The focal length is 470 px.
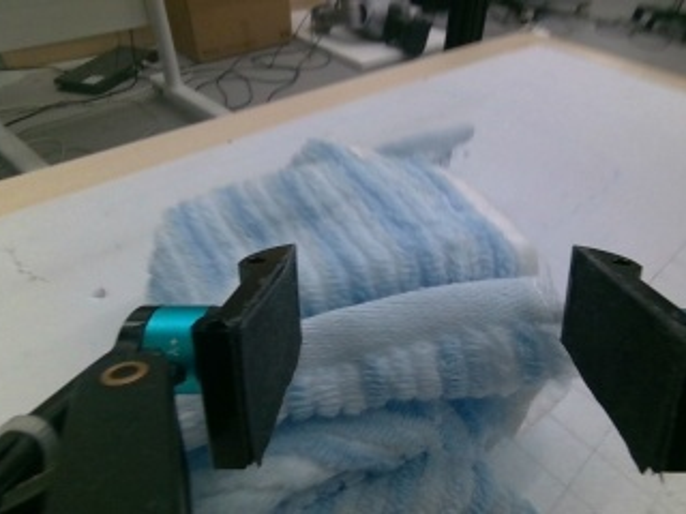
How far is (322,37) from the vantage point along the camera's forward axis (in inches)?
93.84

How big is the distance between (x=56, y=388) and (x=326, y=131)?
237 millimetres

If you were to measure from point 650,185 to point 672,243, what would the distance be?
6.5 centimetres

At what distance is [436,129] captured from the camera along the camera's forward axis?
0.35m

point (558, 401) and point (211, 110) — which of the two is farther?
point (211, 110)

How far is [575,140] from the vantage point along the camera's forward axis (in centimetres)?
34.7

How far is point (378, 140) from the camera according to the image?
1.113 feet

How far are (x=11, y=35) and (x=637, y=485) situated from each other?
6.206 feet

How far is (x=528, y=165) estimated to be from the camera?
317 mm

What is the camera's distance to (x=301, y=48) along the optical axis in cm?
235.7

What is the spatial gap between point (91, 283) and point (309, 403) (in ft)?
0.57

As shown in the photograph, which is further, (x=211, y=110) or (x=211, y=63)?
(x=211, y=63)

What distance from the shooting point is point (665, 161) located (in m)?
0.33

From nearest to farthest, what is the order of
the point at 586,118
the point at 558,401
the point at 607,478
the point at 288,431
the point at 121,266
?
the point at 288,431, the point at 607,478, the point at 558,401, the point at 121,266, the point at 586,118

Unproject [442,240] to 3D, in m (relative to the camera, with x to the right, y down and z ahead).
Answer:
(0.032, -0.005, 0.145)

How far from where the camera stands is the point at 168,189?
0.953ft

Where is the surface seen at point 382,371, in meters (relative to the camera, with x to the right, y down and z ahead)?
(0.010, 0.029, 0.116)

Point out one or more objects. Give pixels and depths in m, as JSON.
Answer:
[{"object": "crumpled blue towel", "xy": [384, 268], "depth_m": 0.141}]
